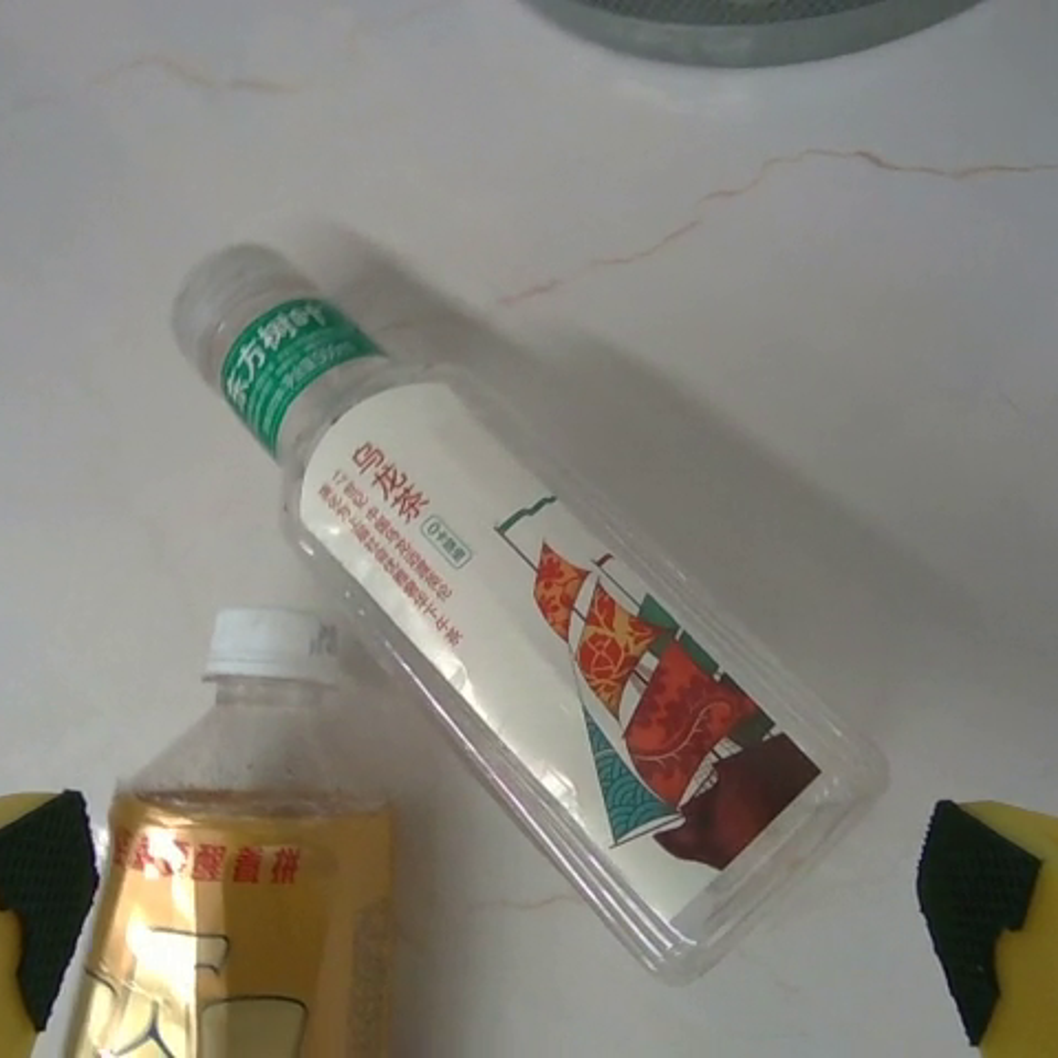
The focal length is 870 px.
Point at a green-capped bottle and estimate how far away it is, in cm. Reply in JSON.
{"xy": [543, 686], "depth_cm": 16.0}
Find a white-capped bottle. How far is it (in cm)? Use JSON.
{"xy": [245, 862], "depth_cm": 17.2}
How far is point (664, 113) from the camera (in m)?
0.256
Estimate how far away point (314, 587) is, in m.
0.249
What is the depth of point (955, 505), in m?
0.211
